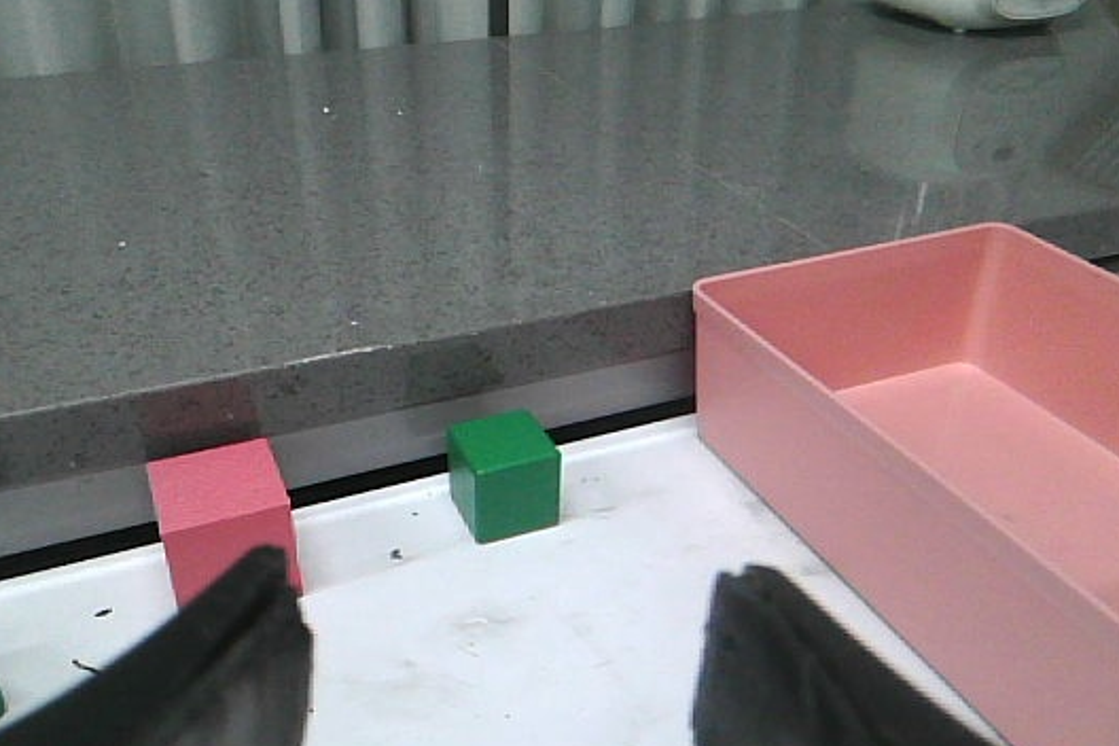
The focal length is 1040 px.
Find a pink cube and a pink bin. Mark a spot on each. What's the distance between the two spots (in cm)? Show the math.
Pink cube: at (221, 505), depth ~ 49.2 cm
Pink bin: at (961, 405), depth ~ 68.3 cm
Difference in the image plane ~ 43.1 cm
Depth difference = 68.3 - 49.2 = 19.1 cm
Total distance = sqrt(difference in the image plane**2 + depth difference**2) = sqrt(43.1**2 + 19.1**2) = 47.1 cm
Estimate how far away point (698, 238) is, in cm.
67.8
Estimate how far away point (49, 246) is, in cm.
65.6
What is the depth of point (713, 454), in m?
0.626
